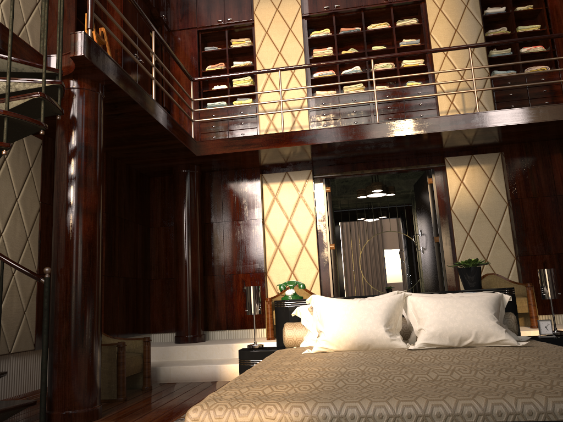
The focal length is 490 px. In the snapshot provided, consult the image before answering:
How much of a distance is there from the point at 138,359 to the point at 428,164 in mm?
3711

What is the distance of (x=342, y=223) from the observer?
24.4ft

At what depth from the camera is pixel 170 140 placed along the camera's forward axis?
4.60 m

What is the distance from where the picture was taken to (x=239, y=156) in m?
5.23

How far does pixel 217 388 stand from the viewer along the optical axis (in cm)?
390

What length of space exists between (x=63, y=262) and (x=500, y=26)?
5.67m

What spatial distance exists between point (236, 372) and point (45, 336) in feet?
5.85

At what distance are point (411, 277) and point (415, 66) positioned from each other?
3.01 metres

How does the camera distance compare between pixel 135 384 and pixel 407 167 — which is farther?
pixel 407 167

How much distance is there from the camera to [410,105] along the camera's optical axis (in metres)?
5.70

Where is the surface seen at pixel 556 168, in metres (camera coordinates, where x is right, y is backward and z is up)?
(2.93, -5.18, 0.45)

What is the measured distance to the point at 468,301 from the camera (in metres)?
2.44

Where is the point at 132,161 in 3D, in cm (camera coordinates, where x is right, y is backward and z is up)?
(-159, -520, 52)

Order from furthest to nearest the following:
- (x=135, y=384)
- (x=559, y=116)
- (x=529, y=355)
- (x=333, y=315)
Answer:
(x=559, y=116)
(x=135, y=384)
(x=333, y=315)
(x=529, y=355)

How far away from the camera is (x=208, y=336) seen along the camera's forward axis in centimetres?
545

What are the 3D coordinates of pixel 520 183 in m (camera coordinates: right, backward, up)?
(2.55, -5.21, 0.29)

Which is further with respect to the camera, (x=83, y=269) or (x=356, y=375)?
(x=83, y=269)

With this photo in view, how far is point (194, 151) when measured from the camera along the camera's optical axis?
16.6 ft

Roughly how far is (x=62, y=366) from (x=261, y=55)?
14.2 feet

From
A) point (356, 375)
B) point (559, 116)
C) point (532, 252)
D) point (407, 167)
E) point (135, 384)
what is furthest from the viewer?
point (407, 167)

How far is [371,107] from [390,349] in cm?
391

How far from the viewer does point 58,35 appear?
10.4 feet

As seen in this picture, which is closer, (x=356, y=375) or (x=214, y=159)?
(x=356, y=375)
